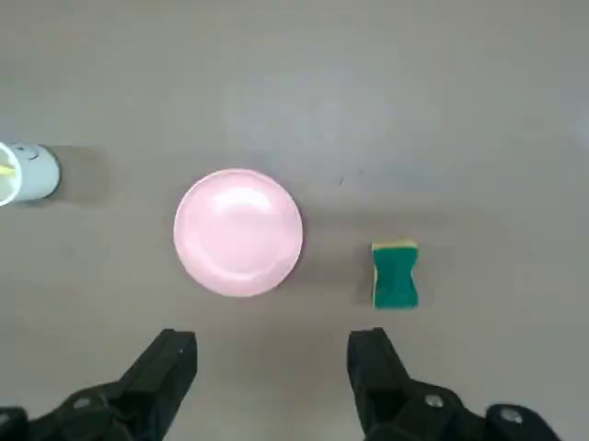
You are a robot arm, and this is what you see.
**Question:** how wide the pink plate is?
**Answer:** Just about 19.9 centimetres.

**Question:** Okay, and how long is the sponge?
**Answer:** It measures roughly 10.5 centimetres.

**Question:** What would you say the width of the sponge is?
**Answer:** It's about 5.6 centimetres across.

